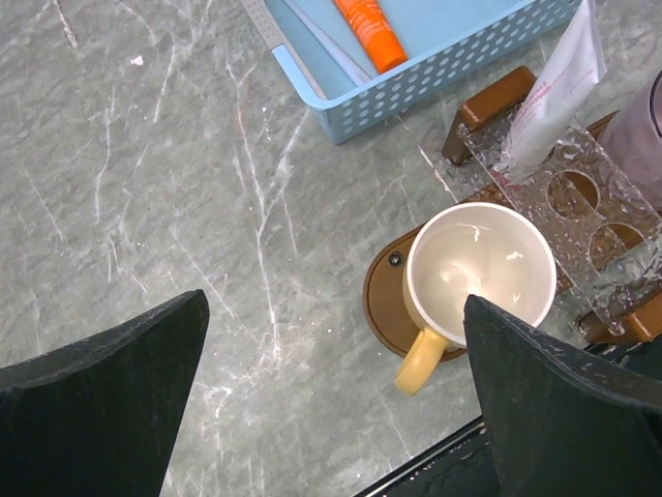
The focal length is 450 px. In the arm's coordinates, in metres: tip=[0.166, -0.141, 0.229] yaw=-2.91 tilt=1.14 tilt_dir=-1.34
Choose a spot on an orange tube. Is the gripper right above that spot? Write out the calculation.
Orange tube: at (382, 38)
Going straight down, the gripper lands at: (345, 340)
Error right in the picture ≈ 0.029 m
Error up in the picture ≈ 0.256 m
Picture right, in the arm's axes = (cos(yaw), sin(yaw)) = (cos(-2.91), sin(-2.91)) = (-0.973, -0.230)
Picture up, in the arm's axes = (-sin(yaw), cos(yaw)) = (0.230, -0.973)
Move = error right × picture right + error up × picture up = 0.029 × (-0.973, -0.230) + 0.256 × (0.230, -0.973) = (0.031, -0.256) m
New position = tip + move = (0.166, -0.141) + (0.031, -0.256) = (0.197, -0.397) m
Length of the move = √(0.031² + (-0.256)²) = 0.258 m
Lined up (within 0.02 m)? 0.258 ≥ 0.02, so no
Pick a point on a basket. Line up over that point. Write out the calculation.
Basket: at (489, 25)
Going straight down, the gripper lands at: (345, 340)
Error right in the picture ≈ 0.105 m
Error up in the picture ≈ 0.226 m
Picture right, in the arm's axes = (cos(yaw), sin(yaw)) = (cos(-2.91), sin(-2.91)) = (-0.973, -0.230)
Picture up, in the arm's axes = (-sin(yaw), cos(yaw)) = (0.230, -0.973)
Move = error right × picture right + error up × picture up = 0.105 × (-0.973, -0.230) + 0.226 × (0.230, -0.973) = (-0.050, -0.244) m
New position = tip + move = (0.166, -0.141) + (-0.050, -0.244) = (0.116, -0.385) m
Length of the move = √((-0.050)² + (-0.244)²) = 0.249 m
Lined up before the move (within 0.02 m)? 0.249 ≥ 0.02, so no
